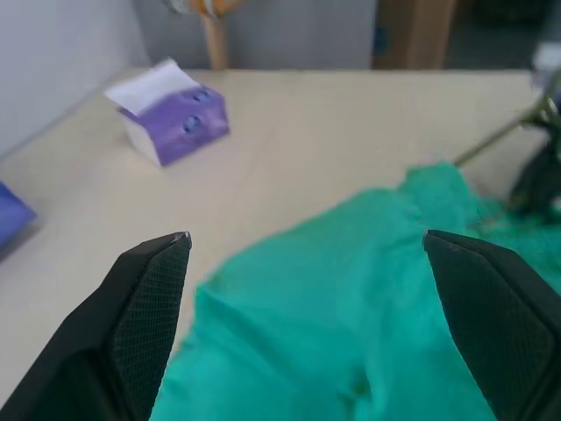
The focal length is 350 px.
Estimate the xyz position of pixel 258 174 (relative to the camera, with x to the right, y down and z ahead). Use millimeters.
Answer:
(-28, -45, 418)

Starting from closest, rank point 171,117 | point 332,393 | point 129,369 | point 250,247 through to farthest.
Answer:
point 129,369 < point 332,393 < point 250,247 < point 171,117

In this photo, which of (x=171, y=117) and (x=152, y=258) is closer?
(x=152, y=258)

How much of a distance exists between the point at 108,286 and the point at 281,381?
0.563 feet

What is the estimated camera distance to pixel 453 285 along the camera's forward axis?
8.8 cm

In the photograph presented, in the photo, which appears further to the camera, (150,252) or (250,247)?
(250,247)

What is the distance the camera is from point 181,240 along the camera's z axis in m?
0.10

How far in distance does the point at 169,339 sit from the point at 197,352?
160 mm

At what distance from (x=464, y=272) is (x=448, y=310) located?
0.60 inches

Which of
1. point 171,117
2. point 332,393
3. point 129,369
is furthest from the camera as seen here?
point 171,117

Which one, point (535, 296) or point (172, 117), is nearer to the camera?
point (535, 296)

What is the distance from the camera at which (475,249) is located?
0.08 meters

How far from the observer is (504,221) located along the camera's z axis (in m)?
0.31

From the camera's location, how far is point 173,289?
0.09 m

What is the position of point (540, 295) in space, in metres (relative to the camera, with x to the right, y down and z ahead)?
(0.049, 0.016, 0.065)

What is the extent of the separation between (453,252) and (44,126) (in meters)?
0.64

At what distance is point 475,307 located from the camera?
79 mm

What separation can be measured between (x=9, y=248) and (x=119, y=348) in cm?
38.9

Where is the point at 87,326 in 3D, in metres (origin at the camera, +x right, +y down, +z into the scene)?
(-0.034, 0.020, 0.060)

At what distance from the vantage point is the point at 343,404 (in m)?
0.20

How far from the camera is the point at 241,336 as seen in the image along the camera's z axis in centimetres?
23.0

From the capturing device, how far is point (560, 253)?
0.28m
